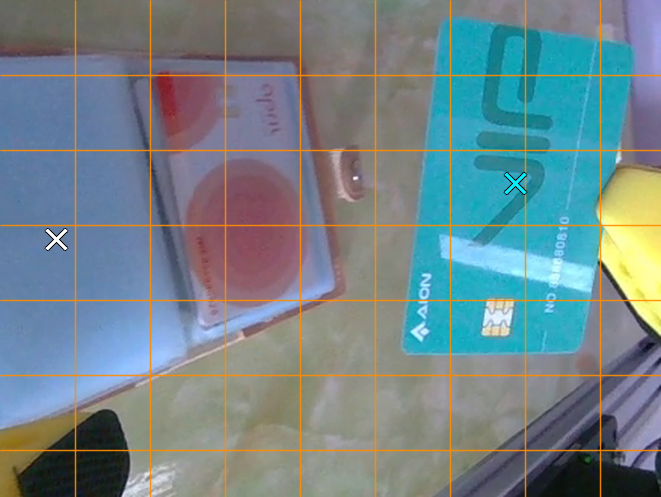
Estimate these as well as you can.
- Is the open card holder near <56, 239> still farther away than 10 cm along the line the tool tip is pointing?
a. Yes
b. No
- b
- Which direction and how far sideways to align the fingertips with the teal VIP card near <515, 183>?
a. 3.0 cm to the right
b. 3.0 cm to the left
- a
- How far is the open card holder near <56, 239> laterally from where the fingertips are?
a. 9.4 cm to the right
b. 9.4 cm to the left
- b
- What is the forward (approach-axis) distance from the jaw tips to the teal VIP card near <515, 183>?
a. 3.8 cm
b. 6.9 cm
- b
